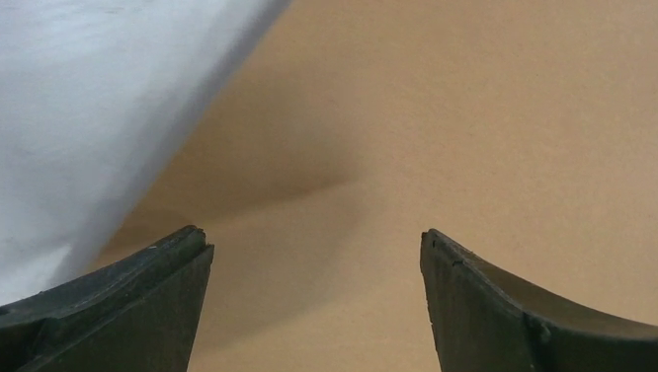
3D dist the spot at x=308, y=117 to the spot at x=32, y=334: 5.1 inches.
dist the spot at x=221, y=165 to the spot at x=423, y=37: 4.0 inches.
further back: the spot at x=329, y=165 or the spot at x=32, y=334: The spot at x=329, y=165.
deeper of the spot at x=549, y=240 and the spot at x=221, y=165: The spot at x=549, y=240.
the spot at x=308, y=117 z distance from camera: 7.0 inches.
